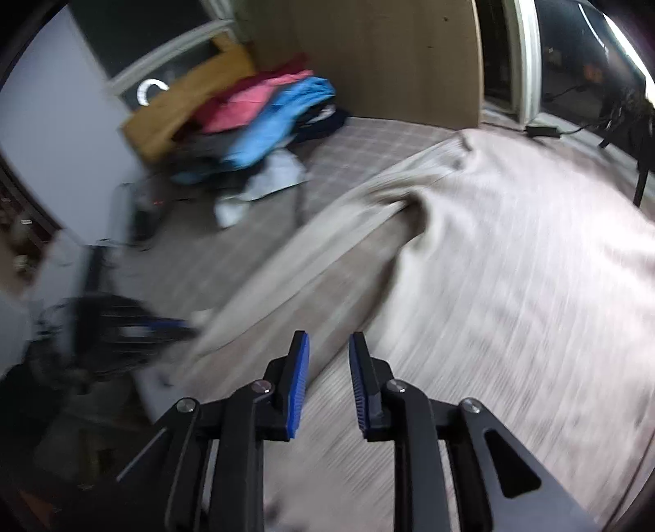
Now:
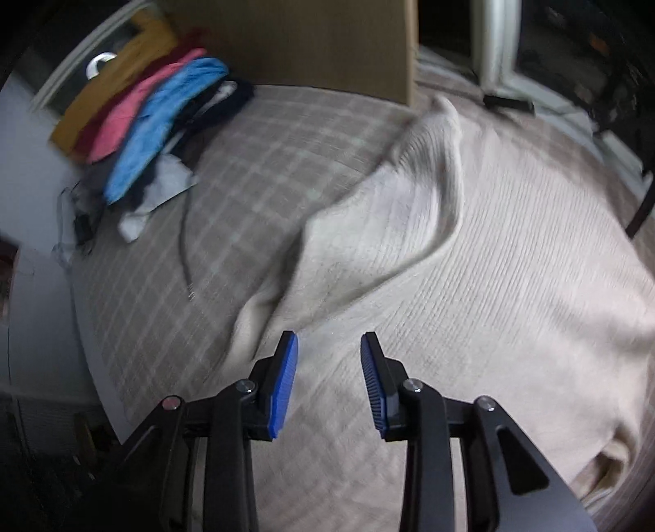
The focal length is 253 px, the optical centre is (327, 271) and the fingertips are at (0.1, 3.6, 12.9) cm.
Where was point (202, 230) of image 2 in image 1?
[326, 214]
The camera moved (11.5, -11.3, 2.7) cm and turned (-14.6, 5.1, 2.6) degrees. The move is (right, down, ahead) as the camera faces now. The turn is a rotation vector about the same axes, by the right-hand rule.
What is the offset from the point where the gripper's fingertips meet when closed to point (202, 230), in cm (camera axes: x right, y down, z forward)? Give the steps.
Same point in image 1: (326, 214)
Lens distortion: too large to triangulate
Estimated depth ≈ 28.3 cm
Right of the camera ≈ -15.4 cm
Down from the camera ≈ -5.1 cm
From the fingertips = (right, down, depth) − fingertips = (-15.4, -5.1, 28.3) − (0.1, 3.6, 12.9) = (-15.5, -8.7, 15.4) cm
Between the fingers? no
